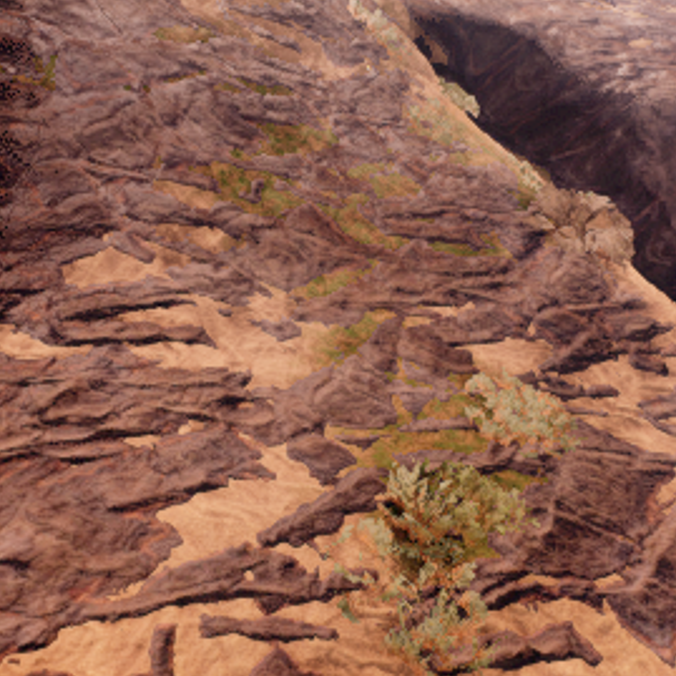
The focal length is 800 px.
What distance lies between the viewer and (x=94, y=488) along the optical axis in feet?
14.6

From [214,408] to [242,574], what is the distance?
4.06 feet

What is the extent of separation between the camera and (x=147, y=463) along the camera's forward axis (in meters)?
4.66

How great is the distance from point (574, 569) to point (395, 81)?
20.6 ft

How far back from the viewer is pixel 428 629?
4.21 meters

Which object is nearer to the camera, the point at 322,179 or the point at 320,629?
the point at 320,629

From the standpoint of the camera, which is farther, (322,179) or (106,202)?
(322,179)

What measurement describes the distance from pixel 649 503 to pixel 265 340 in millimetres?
2936

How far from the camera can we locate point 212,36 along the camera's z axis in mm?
8082

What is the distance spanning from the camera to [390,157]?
8.35m

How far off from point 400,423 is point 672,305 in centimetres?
396

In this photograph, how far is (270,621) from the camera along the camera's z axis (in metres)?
4.07

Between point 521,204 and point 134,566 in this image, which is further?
point 521,204

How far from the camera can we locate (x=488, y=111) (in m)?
11.2

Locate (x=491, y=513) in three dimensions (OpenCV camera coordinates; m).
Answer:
(0.95, 1.09, 5.07)

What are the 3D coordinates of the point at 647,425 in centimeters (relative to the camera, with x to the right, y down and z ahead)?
(248, 70, 649)

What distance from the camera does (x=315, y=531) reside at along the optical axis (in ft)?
15.1

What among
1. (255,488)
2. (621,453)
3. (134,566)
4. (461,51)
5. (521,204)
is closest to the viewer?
(134,566)

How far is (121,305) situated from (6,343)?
2.67 feet

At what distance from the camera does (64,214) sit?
598cm

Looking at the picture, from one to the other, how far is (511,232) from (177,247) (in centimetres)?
360

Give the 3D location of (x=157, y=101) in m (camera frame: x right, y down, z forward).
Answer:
(-1.62, -2.11, 7.10)

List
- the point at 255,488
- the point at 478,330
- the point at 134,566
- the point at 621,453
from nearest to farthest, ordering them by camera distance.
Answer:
1. the point at 134,566
2. the point at 255,488
3. the point at 621,453
4. the point at 478,330
